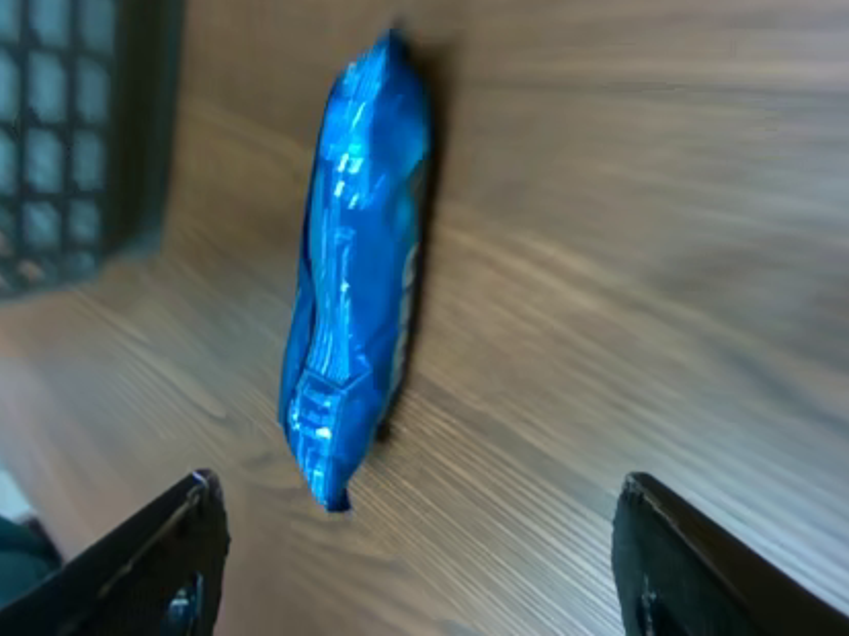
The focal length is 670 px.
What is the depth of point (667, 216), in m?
0.207
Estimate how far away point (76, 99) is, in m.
0.333
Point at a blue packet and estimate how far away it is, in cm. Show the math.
Location: (347, 345)
Edges: (323, 504), (392, 31)
Size in the image = √((392 − 323)² + (504 − 31)²) = 478 px
Physical size ≈ 18.6 cm
Distance from the camera = focal length × physical size / size in the image = 670 × 18.6 / 478 = 26.1 cm
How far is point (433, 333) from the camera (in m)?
0.274
